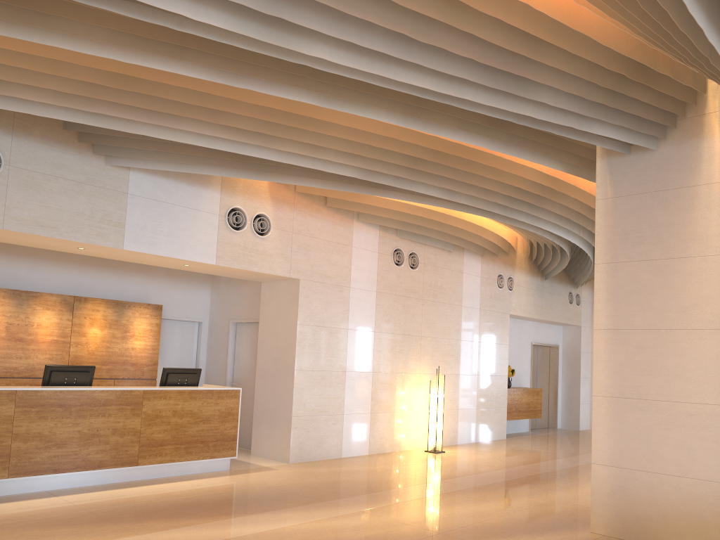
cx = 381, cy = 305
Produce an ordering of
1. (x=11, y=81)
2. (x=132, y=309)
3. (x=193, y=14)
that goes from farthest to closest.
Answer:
(x=132, y=309) > (x=11, y=81) > (x=193, y=14)

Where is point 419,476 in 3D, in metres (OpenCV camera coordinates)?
(0.50, 2.24, 8.19)

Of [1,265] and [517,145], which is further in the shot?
[1,265]

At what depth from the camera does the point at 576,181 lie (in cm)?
829

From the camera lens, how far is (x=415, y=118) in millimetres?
5432

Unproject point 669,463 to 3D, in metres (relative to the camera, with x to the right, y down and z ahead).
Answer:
(2.47, 1.35, 5.34)

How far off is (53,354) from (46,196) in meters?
2.95

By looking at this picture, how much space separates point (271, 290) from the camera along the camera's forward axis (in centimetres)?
935

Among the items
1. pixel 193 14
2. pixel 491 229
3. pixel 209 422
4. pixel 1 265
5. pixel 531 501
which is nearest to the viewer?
pixel 193 14

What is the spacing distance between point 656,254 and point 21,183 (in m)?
6.16

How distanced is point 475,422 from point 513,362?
8.49 feet

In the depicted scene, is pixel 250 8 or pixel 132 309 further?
pixel 132 309

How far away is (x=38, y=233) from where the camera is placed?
20.9ft

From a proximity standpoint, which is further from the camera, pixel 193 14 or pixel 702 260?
pixel 702 260

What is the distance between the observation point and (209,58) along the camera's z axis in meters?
4.60

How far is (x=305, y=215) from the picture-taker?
9.03 meters

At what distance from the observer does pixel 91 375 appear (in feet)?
23.3

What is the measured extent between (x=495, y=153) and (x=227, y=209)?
11.3 ft

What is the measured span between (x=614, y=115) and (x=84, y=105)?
465 cm

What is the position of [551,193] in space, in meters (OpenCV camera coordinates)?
(2.28, -1.51, 8.38)

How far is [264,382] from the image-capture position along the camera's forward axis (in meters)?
9.24

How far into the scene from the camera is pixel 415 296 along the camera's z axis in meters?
10.8

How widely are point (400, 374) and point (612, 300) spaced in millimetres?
5176
